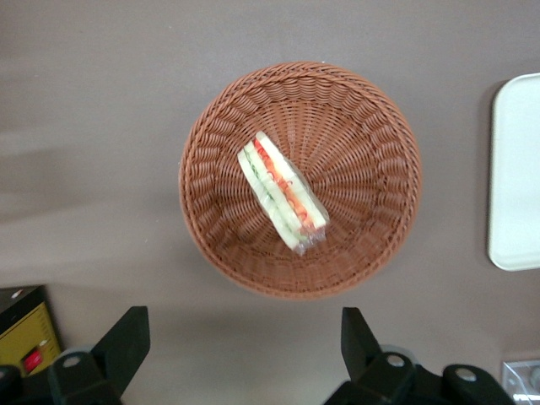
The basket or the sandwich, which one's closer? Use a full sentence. The nearer to the camera, of the sandwich and the basket, is the sandwich.
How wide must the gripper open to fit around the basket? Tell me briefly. To fit around the basket, the fingers should spread 28.8cm.
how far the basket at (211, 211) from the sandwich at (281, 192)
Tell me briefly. The basket and the sandwich are 12.2cm apart.
